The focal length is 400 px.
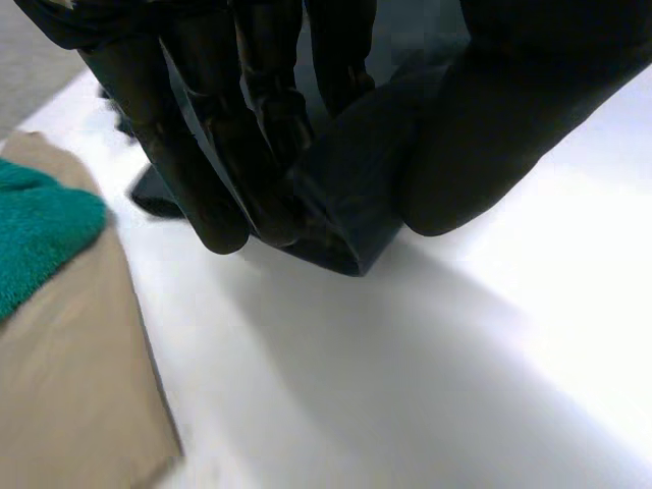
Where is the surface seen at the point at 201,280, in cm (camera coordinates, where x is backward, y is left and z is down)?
(-22.0, 6.9, 1.8)

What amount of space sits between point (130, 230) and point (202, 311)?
4.07 inches

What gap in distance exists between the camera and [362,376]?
162 millimetres

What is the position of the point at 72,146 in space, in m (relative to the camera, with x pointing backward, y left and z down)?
(-0.398, 0.255, -0.102)

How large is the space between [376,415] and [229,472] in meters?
0.062

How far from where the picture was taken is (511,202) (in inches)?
7.23

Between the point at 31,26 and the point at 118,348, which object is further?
the point at 31,26

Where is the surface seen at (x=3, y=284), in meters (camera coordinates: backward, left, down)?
(-0.246, 0.201, 0.023)

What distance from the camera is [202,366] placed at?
18.8 centimetres

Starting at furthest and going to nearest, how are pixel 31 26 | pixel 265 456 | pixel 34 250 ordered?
1. pixel 31 26
2. pixel 34 250
3. pixel 265 456

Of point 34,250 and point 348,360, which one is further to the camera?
point 34,250

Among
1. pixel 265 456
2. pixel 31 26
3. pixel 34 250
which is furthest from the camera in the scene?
pixel 31 26

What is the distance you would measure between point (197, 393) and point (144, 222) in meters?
0.138

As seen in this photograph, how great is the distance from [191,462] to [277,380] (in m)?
0.047

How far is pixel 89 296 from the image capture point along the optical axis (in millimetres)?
239

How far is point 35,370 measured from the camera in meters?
0.221

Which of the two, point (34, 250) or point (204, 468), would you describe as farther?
point (34, 250)

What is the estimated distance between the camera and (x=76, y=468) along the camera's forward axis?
17.3 centimetres

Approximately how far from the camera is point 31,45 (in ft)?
1.680

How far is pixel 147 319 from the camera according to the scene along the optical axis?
217mm

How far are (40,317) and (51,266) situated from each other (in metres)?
0.033

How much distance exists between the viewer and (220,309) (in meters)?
0.203

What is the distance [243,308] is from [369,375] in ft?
0.238
